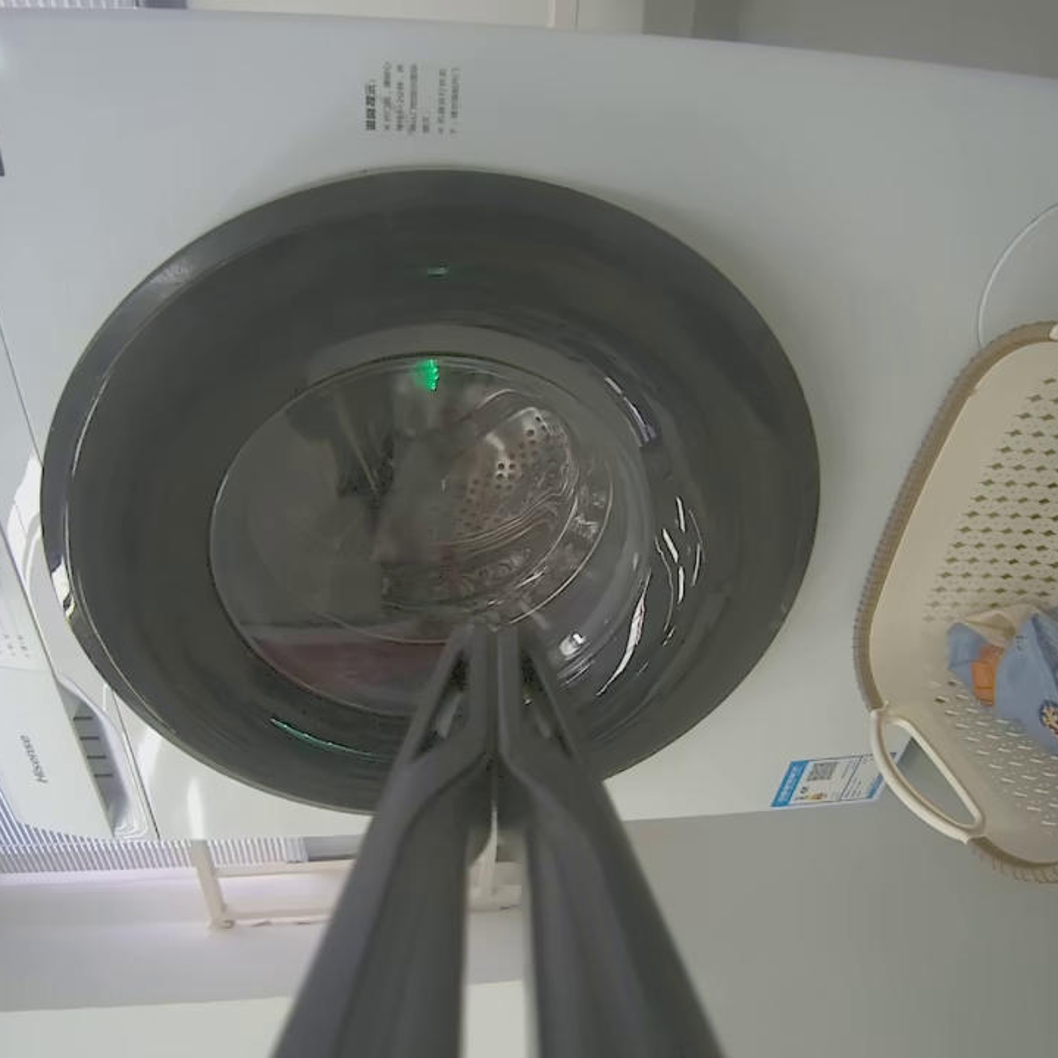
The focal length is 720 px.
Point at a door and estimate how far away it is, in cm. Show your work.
Pixel: (121, 484)
Opposite edges: (62, 534), (813, 430)
Size in pixels = sqrt((813 - 62)**2 + (534 - 430)**2) = 758 px
True size ~ 44.3 cm
Distance = focal length * true size / size in pixels = 720 * 44.3 / 758 = 42.1 cm
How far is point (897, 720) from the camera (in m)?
0.53
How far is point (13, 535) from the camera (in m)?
0.47
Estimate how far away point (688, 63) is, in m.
0.35
